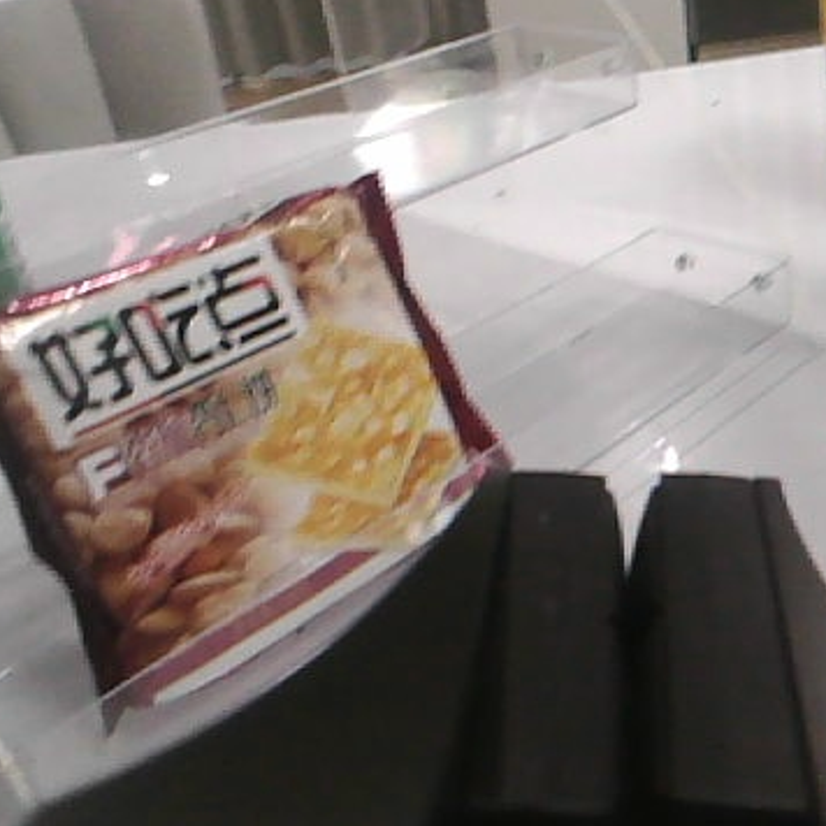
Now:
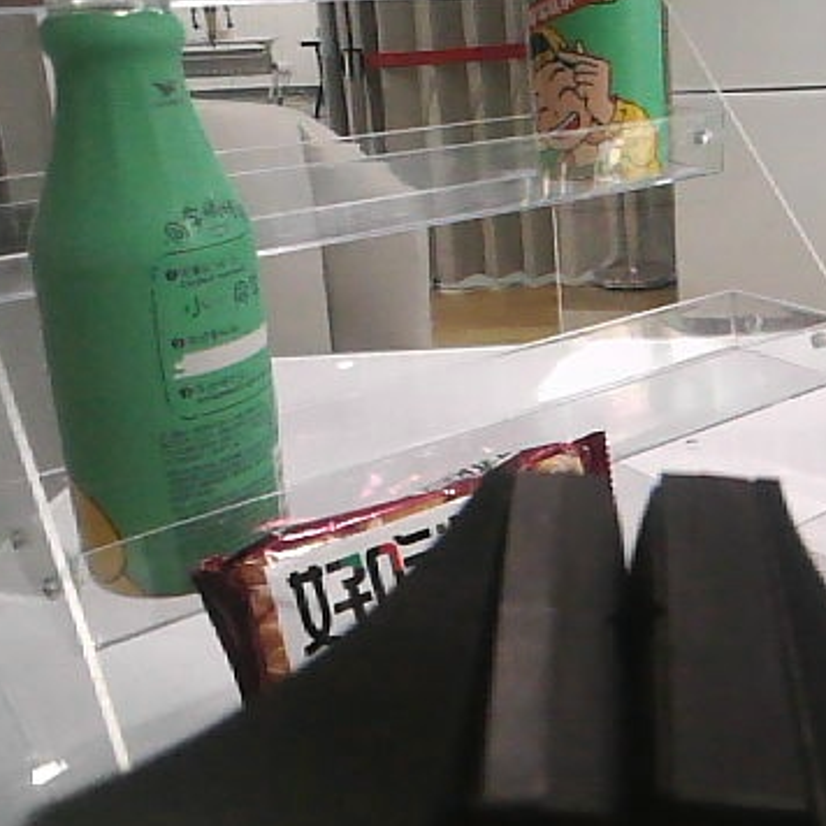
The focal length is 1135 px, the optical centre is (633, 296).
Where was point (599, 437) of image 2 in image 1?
[374, 178]
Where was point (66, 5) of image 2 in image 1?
out of view
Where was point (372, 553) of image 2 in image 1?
[125, 314]
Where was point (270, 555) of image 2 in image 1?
[3, 328]
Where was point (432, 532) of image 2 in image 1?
[193, 287]
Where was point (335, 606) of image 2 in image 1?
[90, 371]
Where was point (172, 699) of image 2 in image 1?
out of view
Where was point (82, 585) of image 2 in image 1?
out of view
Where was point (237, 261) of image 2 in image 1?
out of view
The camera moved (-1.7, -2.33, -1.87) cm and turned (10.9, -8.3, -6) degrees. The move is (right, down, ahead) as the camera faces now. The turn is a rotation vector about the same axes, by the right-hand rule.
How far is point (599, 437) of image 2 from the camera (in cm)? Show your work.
Match in image 1: (374, 178)
Lens distortion: small
With the camera's turn undone = (374, 178) rotated by (-10.9, 8.3, 6) degrees = (545, 377)
Shift in y = 377 - 437 = -60 px
Pixels from centre = 377 - 296 = 81 px
Depth = (focal length * move down - pixels from centre * move ahead) / shift = (1135 * (-2.33) - 81 * (-1.87)) / (-60) = (-2644.55 - (-151.47)) / (-60) = -2493.08 / (-60) = 41.6 cm
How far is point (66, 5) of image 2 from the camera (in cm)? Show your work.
Match in image 1: out of view, so can't triangulate
Depth by eye ~ 32.6 cm
